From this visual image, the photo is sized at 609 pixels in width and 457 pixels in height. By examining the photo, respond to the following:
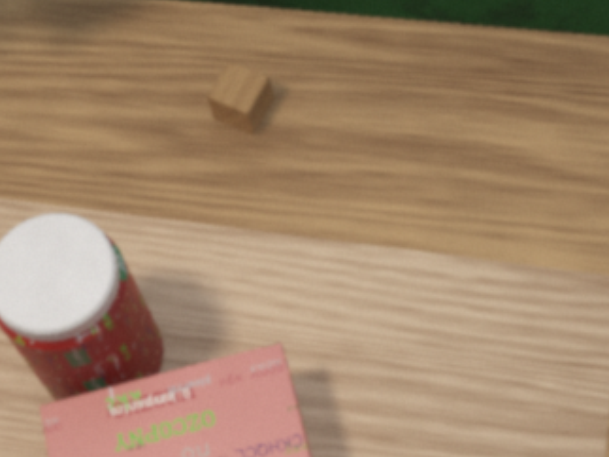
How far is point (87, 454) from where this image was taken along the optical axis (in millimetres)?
996

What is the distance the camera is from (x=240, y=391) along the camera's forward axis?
100.3 centimetres

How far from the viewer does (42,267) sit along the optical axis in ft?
3.151

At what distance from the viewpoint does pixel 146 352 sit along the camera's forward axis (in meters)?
1.037

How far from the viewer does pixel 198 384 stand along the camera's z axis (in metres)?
1.008

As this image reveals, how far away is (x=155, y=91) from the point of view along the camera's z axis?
1177mm
